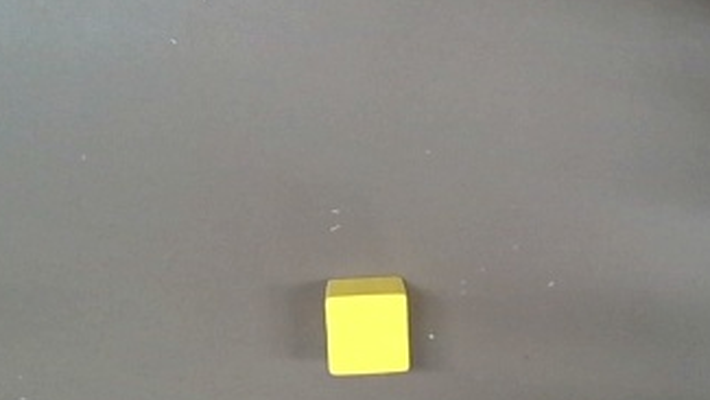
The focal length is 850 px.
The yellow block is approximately five centimetres in width.
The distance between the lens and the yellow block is fifty-two centimetres.
